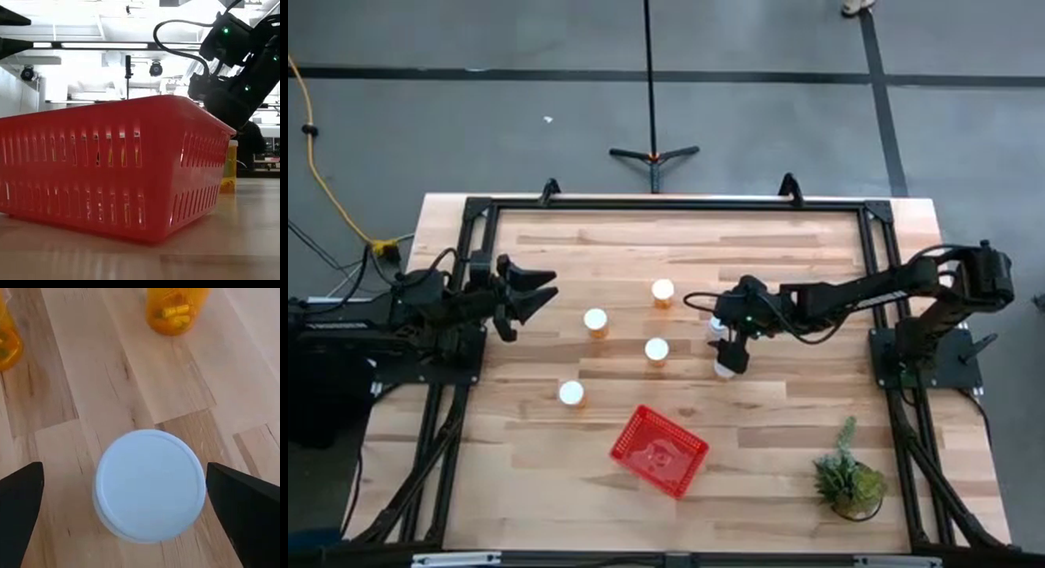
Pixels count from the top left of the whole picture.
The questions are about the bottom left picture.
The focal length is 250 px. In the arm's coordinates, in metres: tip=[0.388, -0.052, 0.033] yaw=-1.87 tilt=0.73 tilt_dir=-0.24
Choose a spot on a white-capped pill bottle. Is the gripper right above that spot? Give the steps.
White-capped pill bottle: pixel (151, 484)
Where the gripper would land: (129, 471)
Offset right in the picture ≈ 0.006 m
Offset up in the picture ≈ -0.010 m
Picture right, in the arm's axes = (cos(yaw), sin(yaw)) = (cos(-1.87), sin(-1.87)) = (-0.295, -0.956)
Picture up, in the arm's axes = (-sin(yaw), cos(yaw)) = (0.956, -0.295)
Move = offset right × picture right + offset up × picture up = 0.006 × (-0.295, -0.956) + (-0.010) × (0.956, -0.295) = (-0.011, -0.003) m
Goal = tip + move = (0.388, -0.052) + (-0.011, -0.003) = (0.377, -0.055) m
Distance to move = √((-0.011)² + (-0.003)²) = 0.011 m
Lined up (within 0.02 m)? 0.011 < 0.02, so yes
